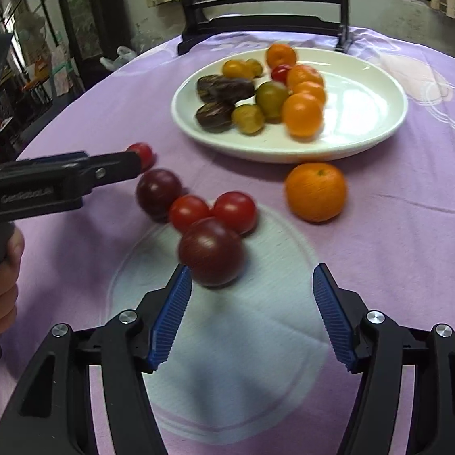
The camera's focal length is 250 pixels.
Getting the dark plum to the white plate @ (368,108) means moving it which way on screen, right or left?
Right

When the orange @ (316,192) is moved to the white plate @ (368,108), is the motion up or down in the image?
Up

Is the orange @ (316,192) sitting left or right of the dark plum in the photo?
Right

With respect to the white plate @ (368,108), where is the orange @ (316,192) in depth from the camera: closer or farther?
Closer

